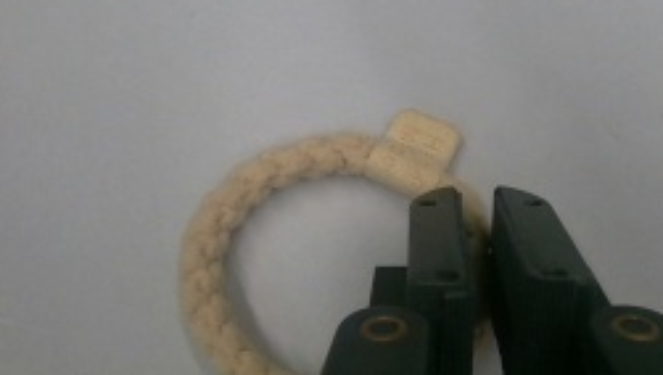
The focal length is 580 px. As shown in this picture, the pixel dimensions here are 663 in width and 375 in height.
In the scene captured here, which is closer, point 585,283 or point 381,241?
point 585,283

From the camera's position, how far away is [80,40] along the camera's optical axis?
0.131 metres

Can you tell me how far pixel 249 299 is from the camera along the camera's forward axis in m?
0.112

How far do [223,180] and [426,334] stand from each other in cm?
6.5

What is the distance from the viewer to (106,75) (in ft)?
0.420

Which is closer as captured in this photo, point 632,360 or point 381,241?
point 632,360

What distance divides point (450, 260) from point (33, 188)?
0.090 metres

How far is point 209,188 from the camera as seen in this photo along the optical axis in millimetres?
119

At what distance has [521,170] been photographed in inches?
4.39

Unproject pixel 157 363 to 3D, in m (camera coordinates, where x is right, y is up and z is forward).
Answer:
(-0.032, -0.033, 0.112)

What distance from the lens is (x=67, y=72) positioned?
0.424 ft

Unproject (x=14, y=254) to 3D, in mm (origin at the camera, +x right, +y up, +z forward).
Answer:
(-61, -13, 121)

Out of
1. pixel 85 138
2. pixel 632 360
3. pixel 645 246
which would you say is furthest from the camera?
pixel 85 138

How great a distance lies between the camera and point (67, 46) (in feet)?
0.429

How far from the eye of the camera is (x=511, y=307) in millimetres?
74

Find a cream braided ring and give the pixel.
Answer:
(239,262)

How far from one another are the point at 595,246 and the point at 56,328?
0.342 ft

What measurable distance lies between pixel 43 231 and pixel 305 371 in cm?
6.1
